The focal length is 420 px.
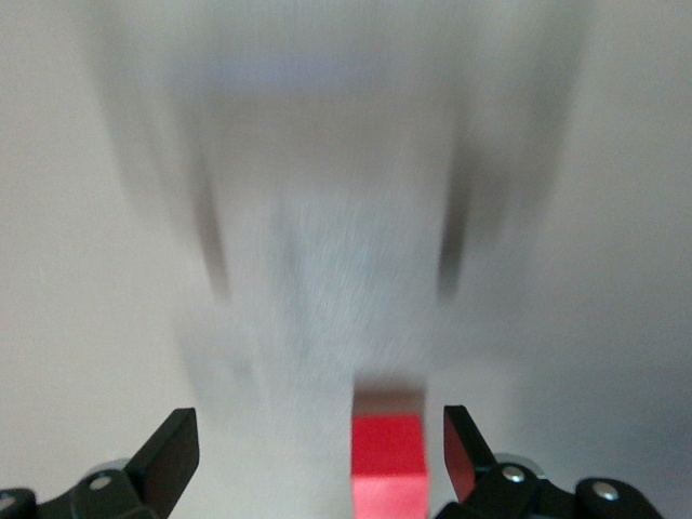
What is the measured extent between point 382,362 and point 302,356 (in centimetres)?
3.9

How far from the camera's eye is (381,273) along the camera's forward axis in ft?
0.591

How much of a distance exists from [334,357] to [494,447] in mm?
111

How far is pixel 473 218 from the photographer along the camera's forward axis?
6.57 inches

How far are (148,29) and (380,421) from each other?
0.649ft

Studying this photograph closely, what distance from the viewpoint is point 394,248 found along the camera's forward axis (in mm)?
174

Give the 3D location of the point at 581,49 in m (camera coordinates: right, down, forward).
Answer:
(0.077, -0.070, 0.136)

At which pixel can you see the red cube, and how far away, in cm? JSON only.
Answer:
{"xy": [387, 460], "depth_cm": 19.6}

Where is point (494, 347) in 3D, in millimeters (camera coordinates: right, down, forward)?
(70, 42, 200)

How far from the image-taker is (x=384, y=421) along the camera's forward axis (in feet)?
0.718

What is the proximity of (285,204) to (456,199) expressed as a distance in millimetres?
67

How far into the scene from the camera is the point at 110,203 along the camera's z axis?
0.165m

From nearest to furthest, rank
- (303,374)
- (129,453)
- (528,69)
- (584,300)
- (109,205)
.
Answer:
(528,69) → (109,205) → (584,300) → (303,374) → (129,453)

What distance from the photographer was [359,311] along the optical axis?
19.0cm

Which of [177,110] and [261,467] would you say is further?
[261,467]

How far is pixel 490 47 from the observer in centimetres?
13.6

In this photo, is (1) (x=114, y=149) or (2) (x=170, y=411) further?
(2) (x=170, y=411)

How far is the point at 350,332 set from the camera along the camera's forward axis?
7.72 inches
